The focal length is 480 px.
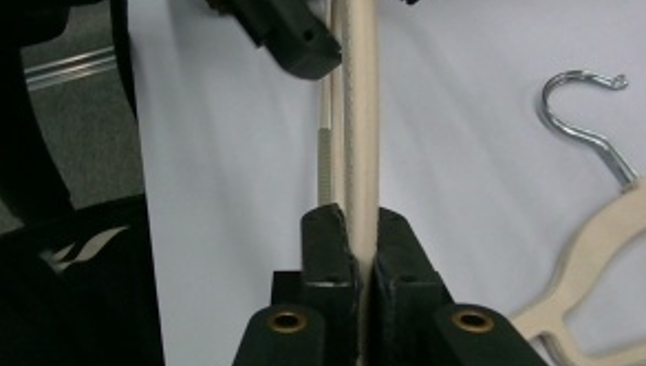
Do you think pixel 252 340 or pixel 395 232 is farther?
pixel 395 232

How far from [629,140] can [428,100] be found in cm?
10.7

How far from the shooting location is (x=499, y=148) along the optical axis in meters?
0.261

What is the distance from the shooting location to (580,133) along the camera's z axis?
26.2 cm

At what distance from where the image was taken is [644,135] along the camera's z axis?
260 mm

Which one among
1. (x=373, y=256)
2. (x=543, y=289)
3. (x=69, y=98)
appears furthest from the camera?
(x=69, y=98)

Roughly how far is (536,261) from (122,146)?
3.538 ft

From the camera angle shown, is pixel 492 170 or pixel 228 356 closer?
pixel 228 356

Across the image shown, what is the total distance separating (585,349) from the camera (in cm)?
19.9

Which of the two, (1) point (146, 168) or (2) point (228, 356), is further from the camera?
(1) point (146, 168)

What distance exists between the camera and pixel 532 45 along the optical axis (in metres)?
0.305

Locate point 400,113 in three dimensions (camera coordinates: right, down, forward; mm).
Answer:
(44, -39, 279)

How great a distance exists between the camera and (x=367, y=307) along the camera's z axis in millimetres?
88

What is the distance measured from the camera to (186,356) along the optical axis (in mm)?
205

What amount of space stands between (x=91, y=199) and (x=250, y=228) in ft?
3.068

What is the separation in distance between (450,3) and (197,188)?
0.693ft

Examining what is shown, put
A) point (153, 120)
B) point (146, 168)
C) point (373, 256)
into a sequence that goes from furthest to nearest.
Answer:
1. point (153, 120)
2. point (146, 168)
3. point (373, 256)

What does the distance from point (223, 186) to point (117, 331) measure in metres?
0.133

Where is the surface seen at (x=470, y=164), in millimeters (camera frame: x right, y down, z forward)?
(78, -10, 256)

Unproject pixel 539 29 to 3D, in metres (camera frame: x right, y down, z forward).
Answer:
(0.136, -0.096, 0.312)

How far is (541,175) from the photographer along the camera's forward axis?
250 mm

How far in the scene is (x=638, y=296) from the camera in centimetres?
21.1

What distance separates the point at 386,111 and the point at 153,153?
13.6 centimetres
